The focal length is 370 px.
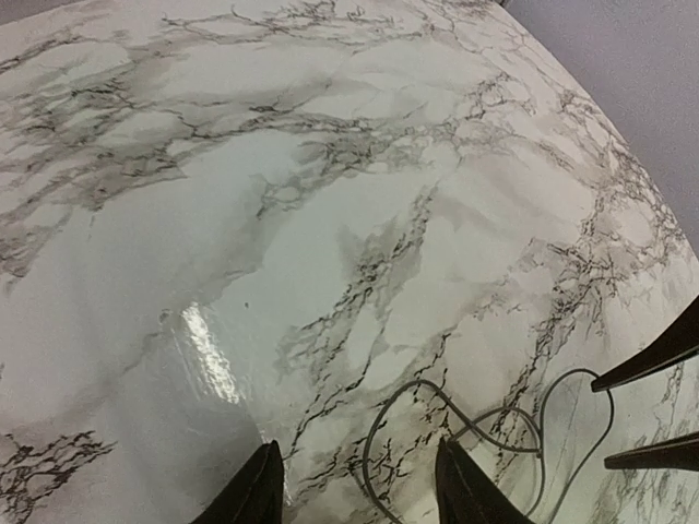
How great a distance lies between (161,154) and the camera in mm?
156

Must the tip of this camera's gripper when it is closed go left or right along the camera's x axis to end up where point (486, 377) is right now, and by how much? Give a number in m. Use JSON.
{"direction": "right", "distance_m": 0.061}

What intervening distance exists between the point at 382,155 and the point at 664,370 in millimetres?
274

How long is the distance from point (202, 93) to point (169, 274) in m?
0.110

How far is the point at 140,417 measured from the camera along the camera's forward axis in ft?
0.366

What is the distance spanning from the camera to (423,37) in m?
0.281

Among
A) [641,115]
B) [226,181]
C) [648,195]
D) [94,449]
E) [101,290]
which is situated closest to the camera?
[94,449]

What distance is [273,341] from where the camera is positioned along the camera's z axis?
0.140m

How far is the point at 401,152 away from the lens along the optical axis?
0.205 m

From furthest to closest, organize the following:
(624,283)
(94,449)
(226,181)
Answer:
(624,283), (226,181), (94,449)

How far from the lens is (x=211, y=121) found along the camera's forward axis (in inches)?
6.81

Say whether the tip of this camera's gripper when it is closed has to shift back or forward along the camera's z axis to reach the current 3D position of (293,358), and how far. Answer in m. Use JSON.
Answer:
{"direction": "forward", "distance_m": 0.047}

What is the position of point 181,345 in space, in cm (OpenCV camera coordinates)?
(-6.6, 2.9, 12.8)

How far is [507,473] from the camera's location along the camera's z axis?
0.146 metres

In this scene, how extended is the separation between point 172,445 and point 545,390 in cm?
17.8

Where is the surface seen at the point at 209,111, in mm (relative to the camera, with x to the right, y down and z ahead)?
(-79, -85, 175)

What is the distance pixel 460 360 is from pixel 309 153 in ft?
0.417

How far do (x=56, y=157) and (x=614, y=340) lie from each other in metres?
0.350

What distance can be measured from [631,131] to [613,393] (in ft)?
1.319

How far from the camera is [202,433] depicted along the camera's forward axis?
11.7 centimetres

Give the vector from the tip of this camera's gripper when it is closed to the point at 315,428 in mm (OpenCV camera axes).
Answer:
(-17, 8, 38)

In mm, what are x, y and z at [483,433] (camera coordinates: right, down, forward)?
(58, 75, 151)

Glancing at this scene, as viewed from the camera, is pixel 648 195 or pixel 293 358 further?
pixel 648 195

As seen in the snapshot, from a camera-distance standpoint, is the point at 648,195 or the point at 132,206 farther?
the point at 648,195

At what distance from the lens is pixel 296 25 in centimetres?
23.2

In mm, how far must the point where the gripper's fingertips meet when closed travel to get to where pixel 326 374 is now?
51

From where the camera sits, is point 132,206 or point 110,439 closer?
point 110,439
